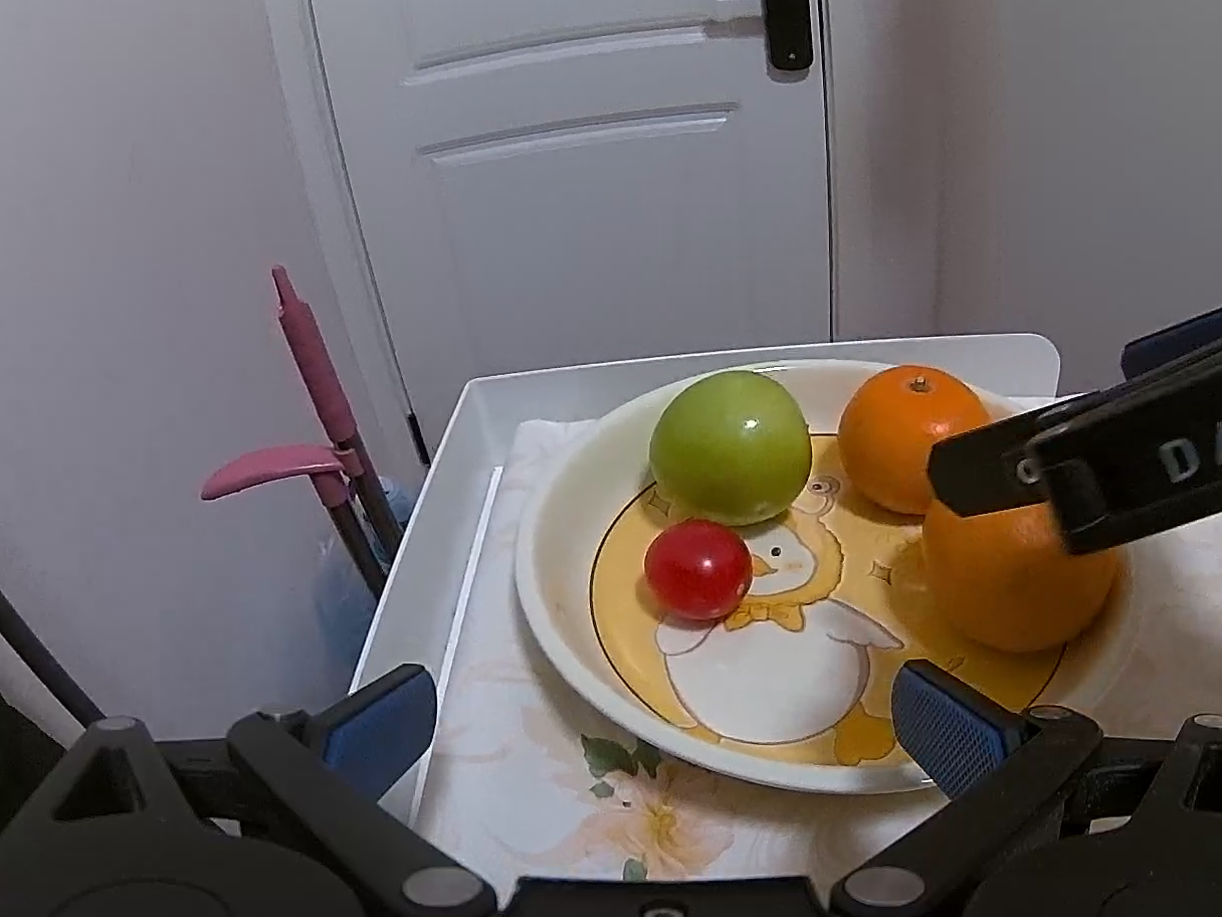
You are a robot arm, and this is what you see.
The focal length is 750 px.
When the white tray at (434, 580) is moved to the green apple, does it go right or left in the photo?
Right.
Toward the small red tomato at (697, 570): must the white tray at (434, 580) shift left or right in the frame?
Right.
relative to the green apple, is the floral cloth at (535, 771) left or right in the picture?
Left.
